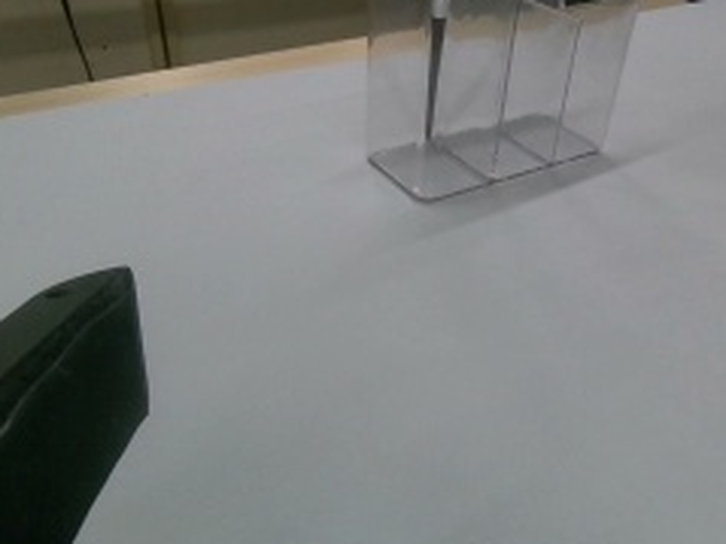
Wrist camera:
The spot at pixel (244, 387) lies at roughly 8.9 in from the camera.
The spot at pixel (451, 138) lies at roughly 12.0 in from the camera.
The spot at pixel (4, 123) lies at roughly 15.2 in from the camera.
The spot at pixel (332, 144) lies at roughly 14.5 in from the camera.
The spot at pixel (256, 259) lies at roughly 11.1 in from the camera.
